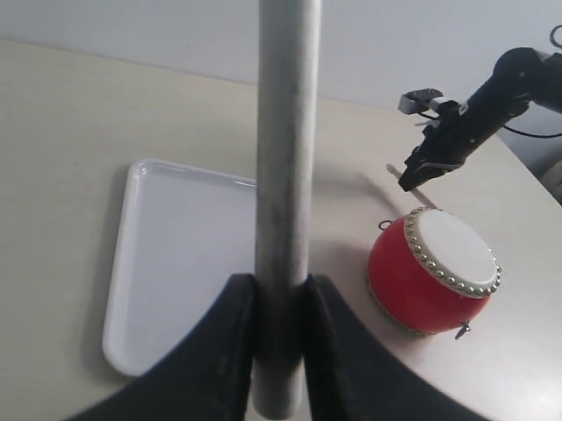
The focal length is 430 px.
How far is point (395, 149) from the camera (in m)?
0.816
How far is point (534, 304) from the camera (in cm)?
65.2
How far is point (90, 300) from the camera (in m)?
0.394
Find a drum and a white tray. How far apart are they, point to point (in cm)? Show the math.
Drum: at (413, 281), depth: about 47.4 cm
White tray: at (184, 253), depth: about 46.7 cm
Gap across the image: about 25.0 cm
Depth gap = 47.4 - 46.7 = 0.7 cm
Straight-line distance = sqrt(gap across the image^2 + depth gap^2) = sqrt(25.0^2 + 0.7^2) = 25.0 cm
